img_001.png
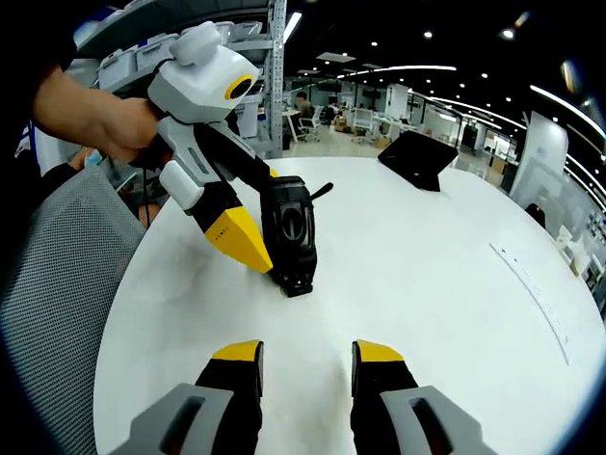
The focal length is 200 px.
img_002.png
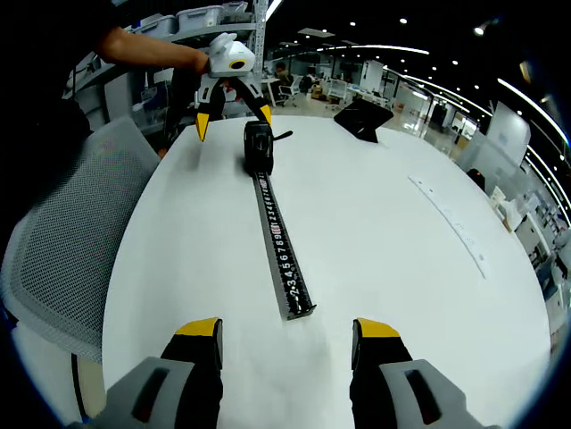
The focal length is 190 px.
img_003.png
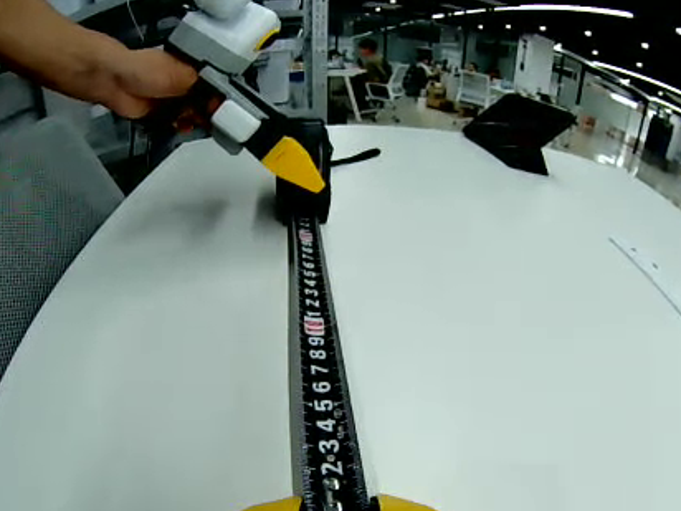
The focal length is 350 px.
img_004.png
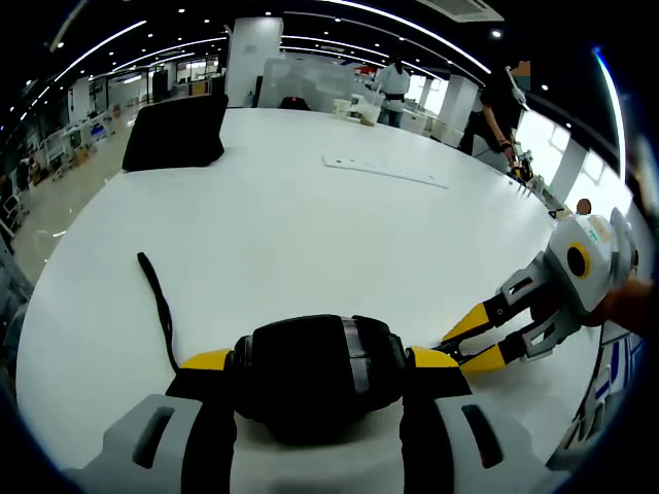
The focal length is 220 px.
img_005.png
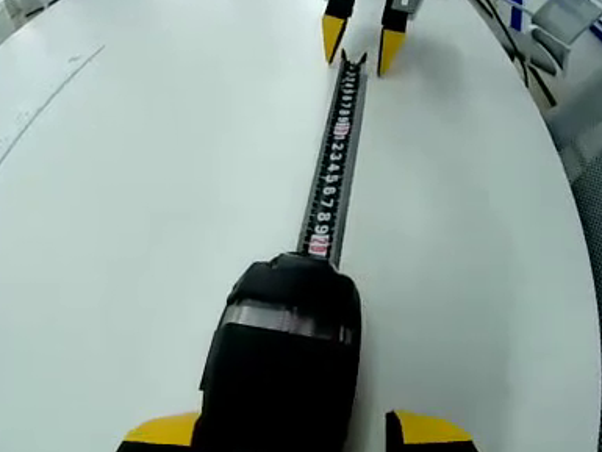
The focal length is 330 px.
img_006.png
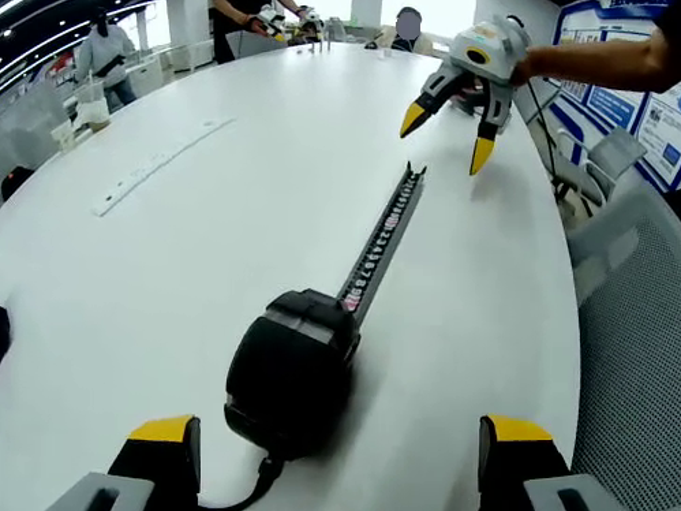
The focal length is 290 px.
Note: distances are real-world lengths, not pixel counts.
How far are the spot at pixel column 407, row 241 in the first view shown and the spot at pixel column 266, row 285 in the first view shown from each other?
Roughly 19.2 centimetres.

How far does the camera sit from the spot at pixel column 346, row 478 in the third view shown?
Roughly 10.3 centimetres.

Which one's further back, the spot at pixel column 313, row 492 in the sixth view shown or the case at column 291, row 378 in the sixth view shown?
The spot at pixel column 313, row 492 in the sixth view shown.

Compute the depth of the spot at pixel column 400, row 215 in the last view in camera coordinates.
Roughly 29.3 centimetres.

